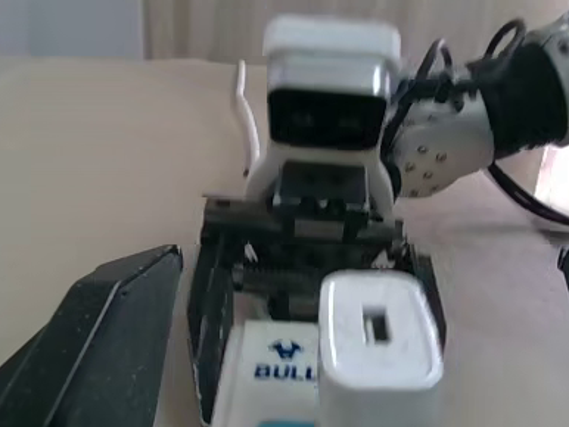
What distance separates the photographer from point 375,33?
0.719 feet

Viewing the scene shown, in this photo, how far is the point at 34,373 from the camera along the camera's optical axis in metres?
0.065

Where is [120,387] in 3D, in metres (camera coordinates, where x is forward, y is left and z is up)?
(0.075, 0.021, -0.022)

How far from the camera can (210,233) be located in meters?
0.233

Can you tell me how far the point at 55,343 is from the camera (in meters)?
0.069

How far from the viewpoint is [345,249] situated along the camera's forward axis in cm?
23.6

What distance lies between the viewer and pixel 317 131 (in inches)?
8.92

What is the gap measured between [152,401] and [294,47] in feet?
0.528

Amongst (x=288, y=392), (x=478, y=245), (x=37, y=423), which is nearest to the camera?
(x=37, y=423)

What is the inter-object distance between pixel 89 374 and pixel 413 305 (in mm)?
95

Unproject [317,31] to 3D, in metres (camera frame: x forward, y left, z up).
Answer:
(0.220, -0.013, 0.069)

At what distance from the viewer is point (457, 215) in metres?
0.404

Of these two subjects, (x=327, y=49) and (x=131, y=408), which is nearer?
(x=131, y=408)

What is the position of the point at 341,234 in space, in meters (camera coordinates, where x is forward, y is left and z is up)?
(0.229, -0.023, -0.009)

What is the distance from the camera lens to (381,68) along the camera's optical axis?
21.5 cm

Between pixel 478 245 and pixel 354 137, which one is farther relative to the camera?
pixel 478 245

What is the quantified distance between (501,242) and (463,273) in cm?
4.9

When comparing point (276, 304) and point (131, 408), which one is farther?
point (276, 304)

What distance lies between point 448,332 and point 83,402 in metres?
0.257

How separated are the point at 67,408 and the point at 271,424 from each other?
0.123 metres

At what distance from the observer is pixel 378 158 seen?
0.784 feet

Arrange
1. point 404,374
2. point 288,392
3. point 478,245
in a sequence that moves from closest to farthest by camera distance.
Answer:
point 404,374
point 288,392
point 478,245

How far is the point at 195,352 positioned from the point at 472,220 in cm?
25.0
